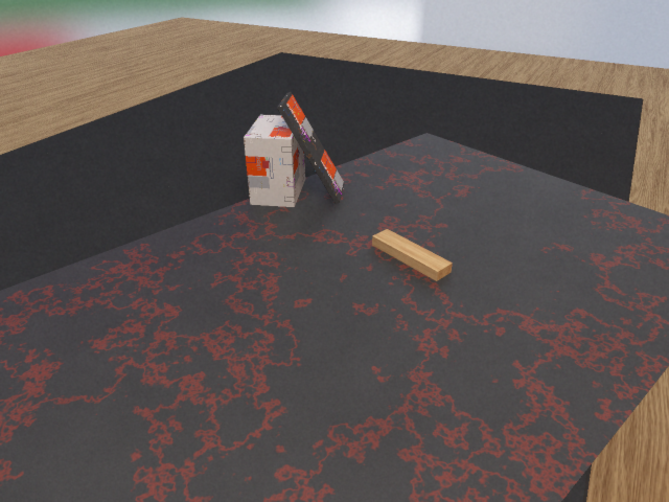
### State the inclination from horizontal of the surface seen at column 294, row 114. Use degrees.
61

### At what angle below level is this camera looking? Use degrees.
33

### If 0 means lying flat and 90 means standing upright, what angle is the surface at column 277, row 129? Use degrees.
0

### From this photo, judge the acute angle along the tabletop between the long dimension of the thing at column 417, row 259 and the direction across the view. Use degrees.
48

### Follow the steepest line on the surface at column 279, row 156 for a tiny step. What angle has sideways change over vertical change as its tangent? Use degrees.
0

